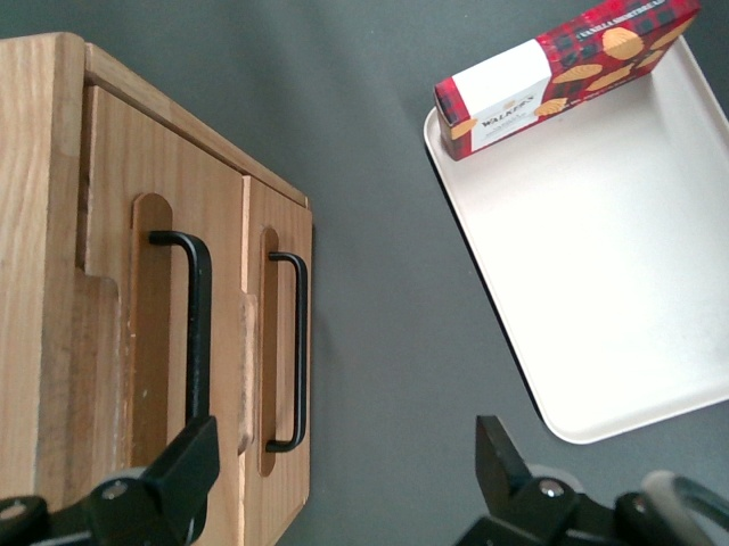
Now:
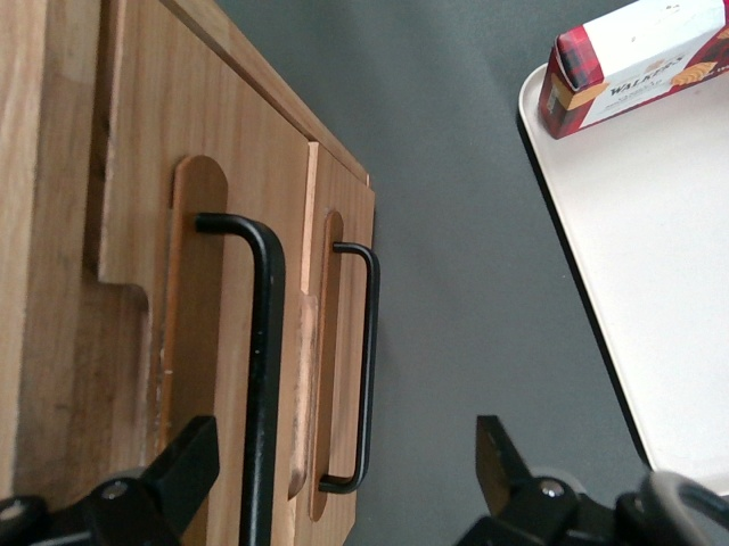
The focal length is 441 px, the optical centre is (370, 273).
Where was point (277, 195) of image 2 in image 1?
[215, 217]
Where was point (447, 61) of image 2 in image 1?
[367, 101]
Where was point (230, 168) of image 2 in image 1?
[175, 200]
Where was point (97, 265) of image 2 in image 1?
[84, 264]
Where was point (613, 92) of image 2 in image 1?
[485, 125]
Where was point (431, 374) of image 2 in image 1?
[367, 362]
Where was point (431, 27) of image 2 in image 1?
[352, 74]
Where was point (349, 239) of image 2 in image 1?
[285, 250]
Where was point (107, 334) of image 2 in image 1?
[91, 310]
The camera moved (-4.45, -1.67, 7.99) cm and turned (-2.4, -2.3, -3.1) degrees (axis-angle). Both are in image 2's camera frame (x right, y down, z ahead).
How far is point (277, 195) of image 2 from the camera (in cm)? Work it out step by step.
Match in image 1: (215, 217)
Lens distortion: small
With the camera's turn undone = (215, 217) rotated by (2.4, 2.3, 3.1) degrees = (237, 191)
Shift in x = 237 − 277 = -40 px
Pixels from centre = 237 − 370 = -133 px
Depth = (focal length × move right − pixels from centre × move ahead) / shift = (441 × (-4.45) − (-133) × 7.99) / (-40) = (-1962.45 − (-1062.67)) / (-40) = -899.78 / (-40) = 22.5 cm
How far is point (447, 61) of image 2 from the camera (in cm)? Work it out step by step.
Match in image 1: (367, 101)
Lens distortion: small
With the camera's turn undone = (367, 101) rotated by (2.4, 2.3, 3.1) degrees = (395, 80)
Shift in x = 395 − 447 = -52 px
Pixels from centre = 395 − 370 = 25 px
Depth = (focal length × move right − pixels from centre × move ahead) / shift = (441 × (-4.45) − 25 × 7.99) / (-52) = (-1962.45 − 199.75) / (-52) = -2162.2 / (-52) = 41.6 cm
